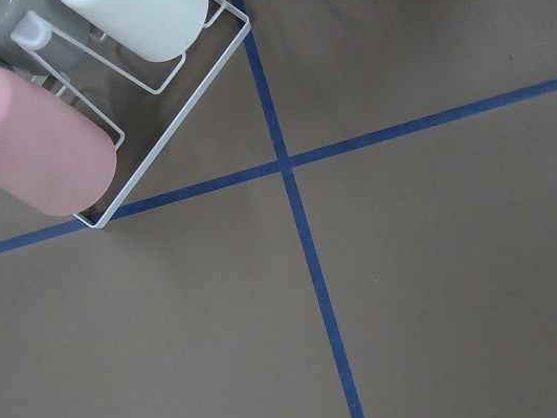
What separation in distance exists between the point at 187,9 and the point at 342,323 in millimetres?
266

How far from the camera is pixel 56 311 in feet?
1.384

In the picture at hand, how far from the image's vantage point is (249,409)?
0.402m

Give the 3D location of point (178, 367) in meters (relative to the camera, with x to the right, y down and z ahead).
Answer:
(-0.085, 0.134, 0.410)

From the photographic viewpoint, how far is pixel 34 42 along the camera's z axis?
31.9 centimetres

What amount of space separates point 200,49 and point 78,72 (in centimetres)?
11.5

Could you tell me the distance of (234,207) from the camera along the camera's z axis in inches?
16.47

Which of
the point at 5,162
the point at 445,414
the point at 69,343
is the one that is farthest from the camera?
the point at 69,343

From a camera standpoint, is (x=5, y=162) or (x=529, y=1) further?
(x=529, y=1)

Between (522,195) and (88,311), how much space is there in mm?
378

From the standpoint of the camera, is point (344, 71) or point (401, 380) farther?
point (344, 71)

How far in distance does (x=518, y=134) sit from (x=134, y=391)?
15.18 inches

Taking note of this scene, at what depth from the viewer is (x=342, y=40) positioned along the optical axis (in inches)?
16.70

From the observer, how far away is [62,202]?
345 millimetres

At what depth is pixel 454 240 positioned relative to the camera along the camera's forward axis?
402 millimetres

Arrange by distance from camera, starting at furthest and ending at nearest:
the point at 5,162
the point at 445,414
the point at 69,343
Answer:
the point at 69,343 > the point at 445,414 > the point at 5,162

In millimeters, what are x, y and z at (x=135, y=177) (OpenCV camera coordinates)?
(-124, -27, 419)

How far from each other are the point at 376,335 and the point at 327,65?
232 mm

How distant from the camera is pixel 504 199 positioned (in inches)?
15.83

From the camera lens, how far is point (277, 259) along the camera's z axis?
41.2cm

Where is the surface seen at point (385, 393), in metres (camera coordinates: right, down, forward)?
(0.086, 0.149, 0.396)

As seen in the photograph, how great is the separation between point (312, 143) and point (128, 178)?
165mm

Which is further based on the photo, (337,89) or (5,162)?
(337,89)
